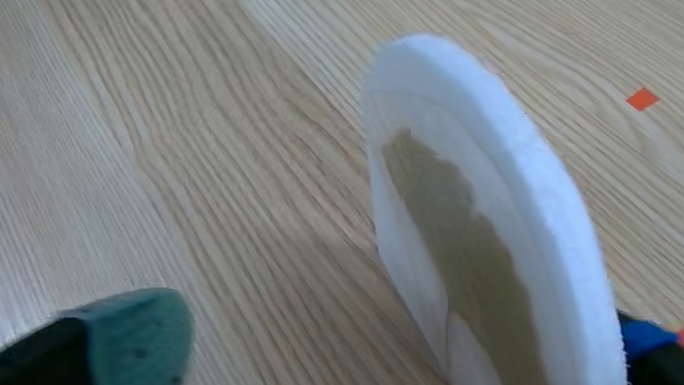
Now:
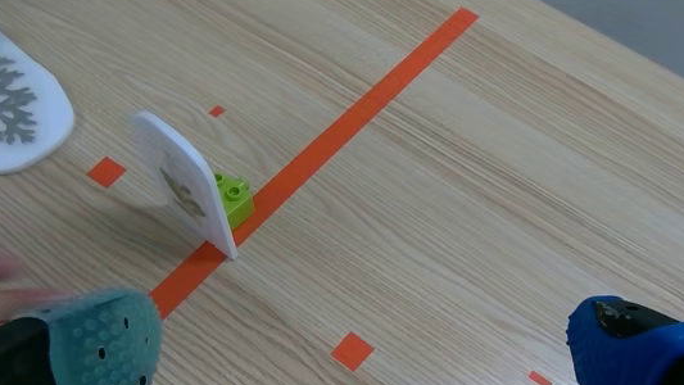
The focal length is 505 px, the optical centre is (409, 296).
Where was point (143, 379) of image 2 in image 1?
on the gripper
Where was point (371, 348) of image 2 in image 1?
out of view
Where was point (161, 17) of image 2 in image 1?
out of view
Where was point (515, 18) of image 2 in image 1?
out of view
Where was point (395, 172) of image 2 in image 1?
out of view
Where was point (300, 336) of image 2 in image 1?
out of view
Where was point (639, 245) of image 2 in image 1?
out of view
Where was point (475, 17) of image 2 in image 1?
out of view
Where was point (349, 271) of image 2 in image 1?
out of view
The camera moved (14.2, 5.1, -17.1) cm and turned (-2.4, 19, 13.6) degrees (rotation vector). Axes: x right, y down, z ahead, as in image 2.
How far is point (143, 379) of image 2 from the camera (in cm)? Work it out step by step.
In image 1: it moves with the camera, so can't triangulate
Estimated depth ≈ 10.0 cm
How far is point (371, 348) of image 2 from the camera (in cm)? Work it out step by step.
In image 1: out of view, so can't triangulate
Estimated depth ≈ 32.8 cm
